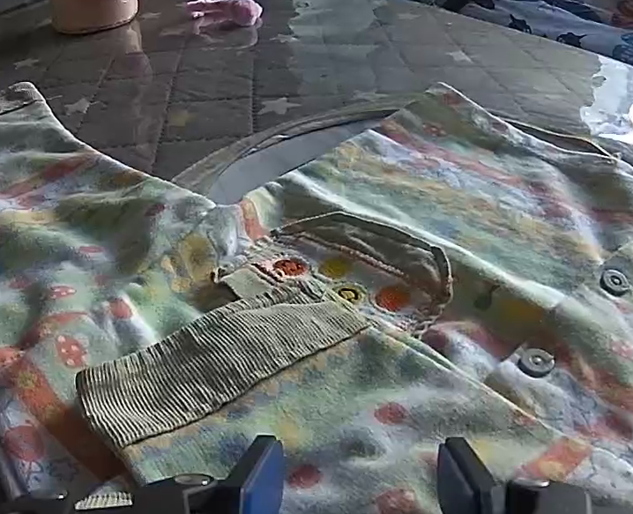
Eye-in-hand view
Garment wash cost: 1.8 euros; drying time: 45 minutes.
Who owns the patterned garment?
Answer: I can't tell who owns it from the photo.
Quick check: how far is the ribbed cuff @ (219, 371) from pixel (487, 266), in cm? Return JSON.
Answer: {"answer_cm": 12.3}
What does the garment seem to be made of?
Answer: It seems to be made of soft fabric, perhaps cotton.
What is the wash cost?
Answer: 1.8 euros
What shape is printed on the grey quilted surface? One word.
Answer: Stars
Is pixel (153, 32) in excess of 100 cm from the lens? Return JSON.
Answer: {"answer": false}
